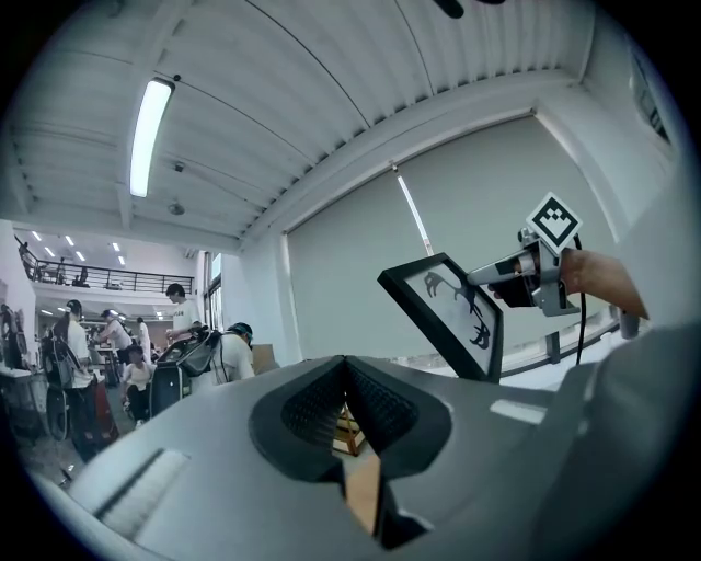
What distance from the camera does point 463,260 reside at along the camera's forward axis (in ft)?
3.820

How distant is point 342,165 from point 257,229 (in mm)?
1635

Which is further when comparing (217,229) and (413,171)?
(217,229)

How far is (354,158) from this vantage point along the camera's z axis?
1512 mm

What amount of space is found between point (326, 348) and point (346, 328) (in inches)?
15.63

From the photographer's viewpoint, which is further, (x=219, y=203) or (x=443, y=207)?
(x=219, y=203)

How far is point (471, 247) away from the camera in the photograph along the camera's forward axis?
1.134m

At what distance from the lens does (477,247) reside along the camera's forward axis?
1111 mm

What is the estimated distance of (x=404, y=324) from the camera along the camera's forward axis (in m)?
1.386

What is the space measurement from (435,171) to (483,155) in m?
0.502

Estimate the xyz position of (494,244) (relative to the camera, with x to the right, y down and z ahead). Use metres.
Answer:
(1.146, -0.263, 1.035)

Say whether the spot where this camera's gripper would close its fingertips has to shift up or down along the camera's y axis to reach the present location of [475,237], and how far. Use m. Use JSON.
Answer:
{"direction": "up", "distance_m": 0.385}

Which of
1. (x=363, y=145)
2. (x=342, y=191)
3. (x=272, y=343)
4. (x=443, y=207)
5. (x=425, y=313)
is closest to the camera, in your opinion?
(x=425, y=313)

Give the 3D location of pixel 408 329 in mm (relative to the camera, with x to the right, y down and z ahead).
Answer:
(520, 448, 1366)

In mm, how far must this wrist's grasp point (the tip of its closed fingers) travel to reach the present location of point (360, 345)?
1619

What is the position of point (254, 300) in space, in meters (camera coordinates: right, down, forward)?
(-1.495, 0.358, 2.411)

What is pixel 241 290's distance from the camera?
270.8 cm

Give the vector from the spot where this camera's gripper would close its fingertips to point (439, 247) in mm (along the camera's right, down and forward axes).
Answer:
(758, -317, 1162)

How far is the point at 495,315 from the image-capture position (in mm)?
197

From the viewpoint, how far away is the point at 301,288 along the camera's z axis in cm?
211.1

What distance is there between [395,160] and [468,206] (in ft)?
2.797

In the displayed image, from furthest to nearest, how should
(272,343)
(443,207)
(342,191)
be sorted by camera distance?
(272,343), (342,191), (443,207)

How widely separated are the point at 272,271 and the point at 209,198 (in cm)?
131.3

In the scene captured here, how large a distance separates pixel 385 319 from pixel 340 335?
21.96 inches

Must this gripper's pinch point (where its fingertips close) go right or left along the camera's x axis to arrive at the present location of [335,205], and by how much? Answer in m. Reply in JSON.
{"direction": "left", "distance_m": 0.164}

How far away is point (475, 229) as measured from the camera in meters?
1.117

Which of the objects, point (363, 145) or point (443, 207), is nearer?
point (443, 207)
